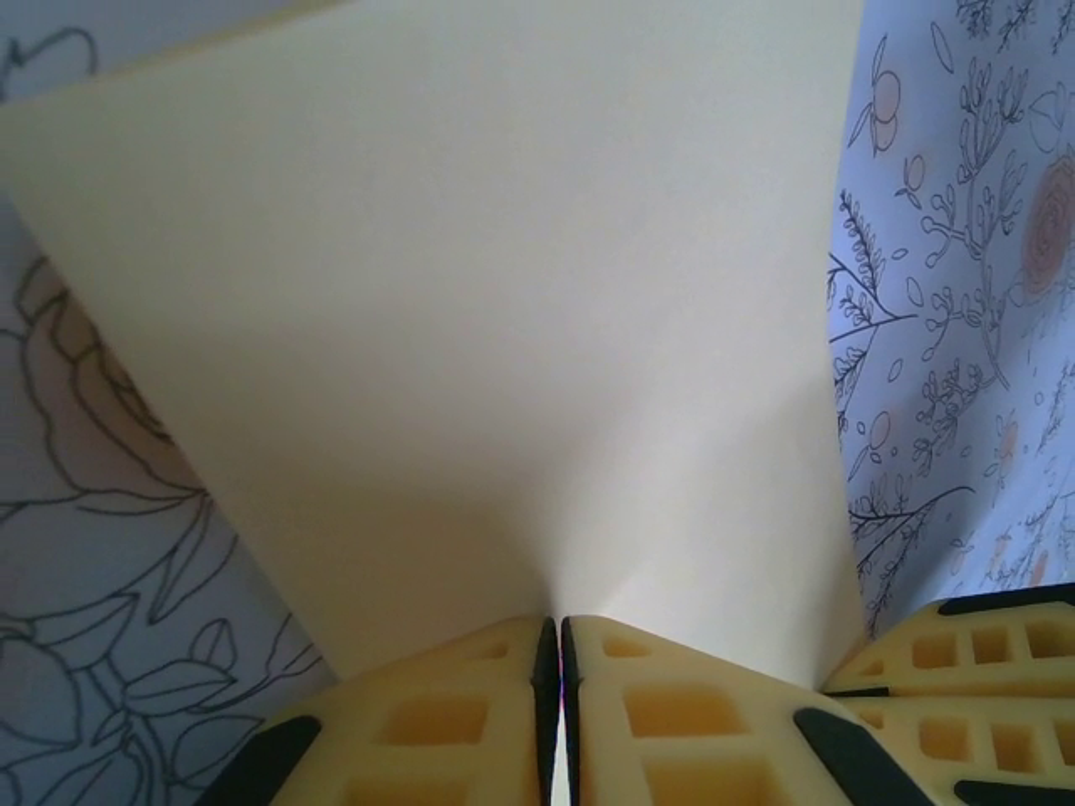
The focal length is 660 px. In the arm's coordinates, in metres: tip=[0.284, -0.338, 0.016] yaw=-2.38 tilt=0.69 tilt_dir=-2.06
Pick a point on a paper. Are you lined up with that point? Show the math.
Paper: at (504, 304)
Going straight down, the gripper lands at: (549, 638)
Offset right in the image ≈ -0.008 m
Offset up in the image ≈ 0.049 m
Image right, in the arm's axes = (cos(yaw), sin(yaw)) = (cos(-2.38), sin(-2.38)) = (-0.724, -0.690)
Image up, in the arm's axes = (-sin(yaw), cos(yaw)) = (0.690, -0.724)
Move = offset right × image right + offset up × image up = -0.008 × (-0.724, -0.690) + 0.049 × (0.690, -0.724) = (0.040, -0.030) m
Goal = tip + move = (0.284, -0.338) + (0.040, -0.030) = (0.324, -0.368) m
Distance to move = √(0.040² + (-0.030)²) = 0.050 m
Lined up (within 0.02 m)? 0.050 ≥ 0.02, so no
